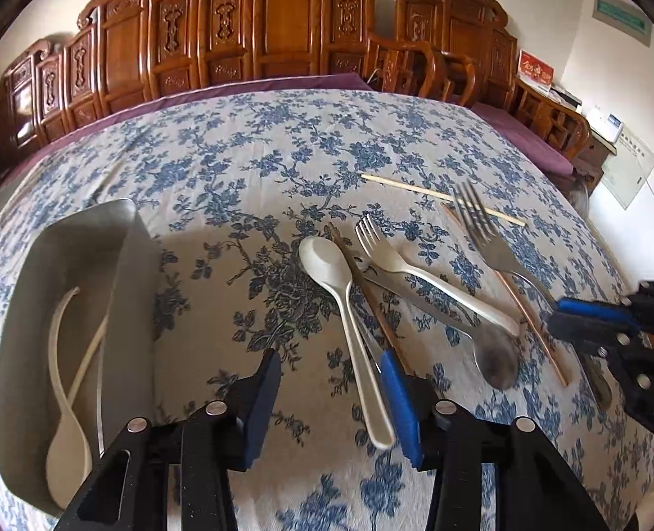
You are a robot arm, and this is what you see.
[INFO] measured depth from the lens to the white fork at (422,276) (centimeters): 19.2
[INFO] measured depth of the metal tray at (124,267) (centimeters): 12.7
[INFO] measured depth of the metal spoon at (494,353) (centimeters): 16.1
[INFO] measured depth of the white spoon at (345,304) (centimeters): 17.1
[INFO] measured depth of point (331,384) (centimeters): 14.6
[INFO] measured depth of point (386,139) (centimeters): 33.9
